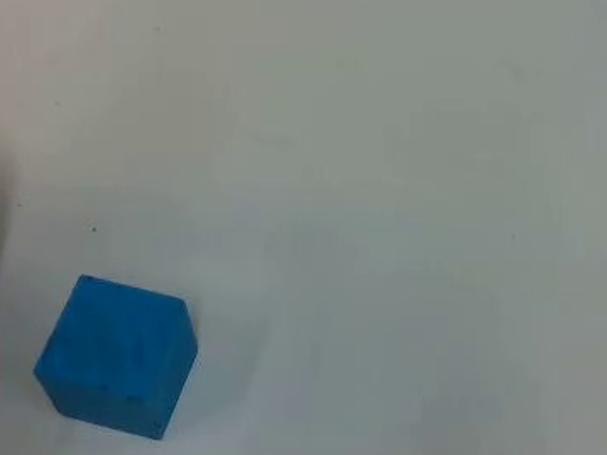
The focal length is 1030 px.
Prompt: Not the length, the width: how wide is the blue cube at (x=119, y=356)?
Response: 6.2 centimetres

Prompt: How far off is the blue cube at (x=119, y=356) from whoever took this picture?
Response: 43.3 centimetres

